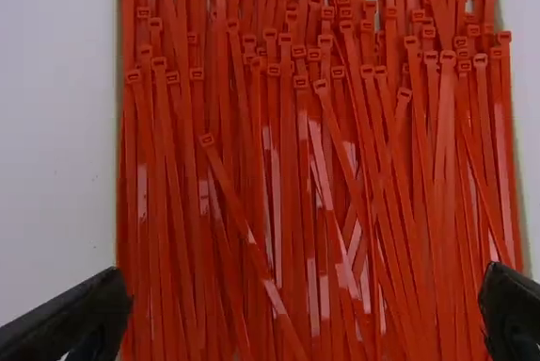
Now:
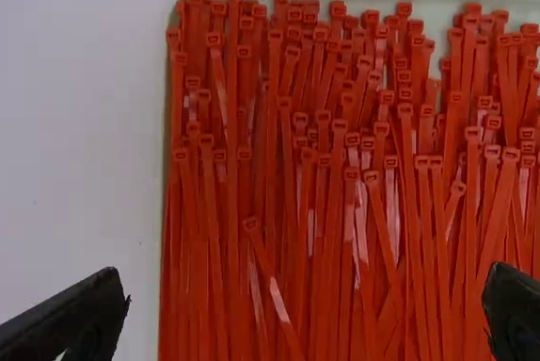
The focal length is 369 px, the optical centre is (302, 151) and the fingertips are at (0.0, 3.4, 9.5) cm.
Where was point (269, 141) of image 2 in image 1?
[220, 64]
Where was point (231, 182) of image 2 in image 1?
[185, 101]
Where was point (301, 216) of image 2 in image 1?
[255, 128]
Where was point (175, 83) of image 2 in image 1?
[126, 11]
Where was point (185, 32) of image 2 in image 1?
out of view
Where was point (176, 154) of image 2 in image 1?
[129, 76]
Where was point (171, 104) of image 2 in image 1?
[123, 32]
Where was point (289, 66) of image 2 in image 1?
out of view
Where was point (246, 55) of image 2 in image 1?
out of view
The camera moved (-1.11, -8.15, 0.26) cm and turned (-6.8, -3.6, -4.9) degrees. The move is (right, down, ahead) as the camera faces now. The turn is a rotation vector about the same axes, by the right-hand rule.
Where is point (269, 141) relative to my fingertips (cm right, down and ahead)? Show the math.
Match in image 1: (220, 64)
Lens distortion: small
Without the rotation = (220, 64) rotated by (6.8, 3.6, 4.9) degrees = (251, 12)
Shift in y = 12 − 141 = -129 px
Pixels from centre = 12 − 151 = -139 px
Depth = (focal length × move down − pixels from centre × move ahead) / shift = (369 × (-8.15) − (-139) × 0.26) / (-129) = (-3007.35 − (-36.14)) / (-129) = -2971.21 / (-129) = 23.0 cm
Right of the camera = (x − centre x) × depth / focal length = (269 − 302) × 23.0 / 369 = -2.1 cm
Down from the camera = (y − centre y) × depth / focal length = (141 − 151) × 23.0 / 369 = -0.6 cm
From the fingertips = (right, down, depth) − fingertips = (-2.1, -0.6, 23.0) − (0.0, 3.4, 9.5) = (-2.1, -4.0, 13.5) cm
Would the fingertips close on that exact spot? no
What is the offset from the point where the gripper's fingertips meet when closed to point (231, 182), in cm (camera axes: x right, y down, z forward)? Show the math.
Match in image 1: (185, 101)
Lens distortion: small
Without the rotation = (185, 101) rotated by (6.8, 3.6, 4.9) degrees = (214, 48)
Shift in y = 48 − 182 = -134 px
Pixels from centre = 48 − 151 = -103 px
Depth = (focal length × move down − pixels from centre × move ahead) / shift = (369 × (-8.15) − (-103) × 0.26) / (-134) = (-3007.35 − (-26.78)) / (-134) = -2980.57 / (-134) = 22.2 cm
Right of the camera = (x − centre x) × depth / focal length = (231 − 302) × 22.2 / 369 = -4.3 cm
Down from the camera = (y − centre y) × depth / focal length = (182 − 151) × 22.2 / 369 = 1.9 cm
From the fingertips = (right, down, depth) − fingertips = (-4.3, 1.9, 22.2) − (0.0, 3.4, 9.5) = (-4.3, -1.5, 12.7) cm
Would the fingertips close on that exact spot? no
